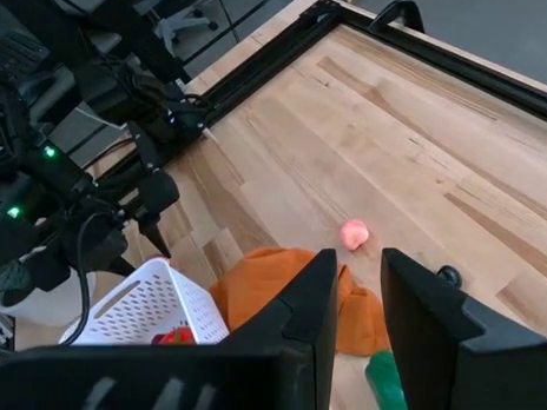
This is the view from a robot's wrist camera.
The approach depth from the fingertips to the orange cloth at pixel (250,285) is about 25.9 cm.
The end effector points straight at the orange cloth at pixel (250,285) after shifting 9.4 cm to the left and 17.9 cm down.
